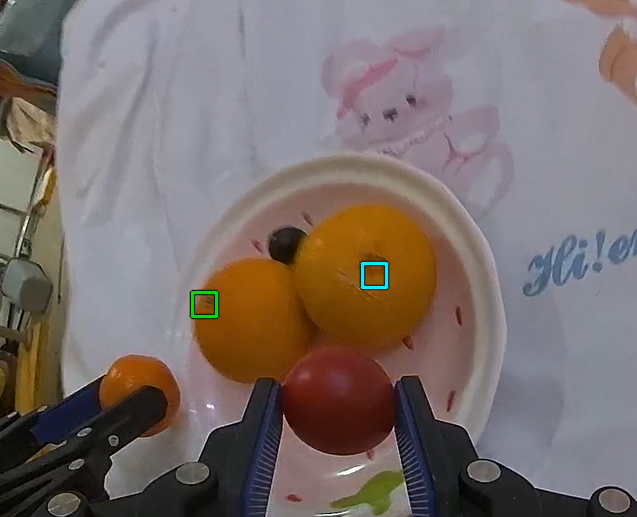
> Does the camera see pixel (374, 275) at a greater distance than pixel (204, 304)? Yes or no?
No
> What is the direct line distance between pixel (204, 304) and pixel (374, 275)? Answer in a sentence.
I get 0.088 m.
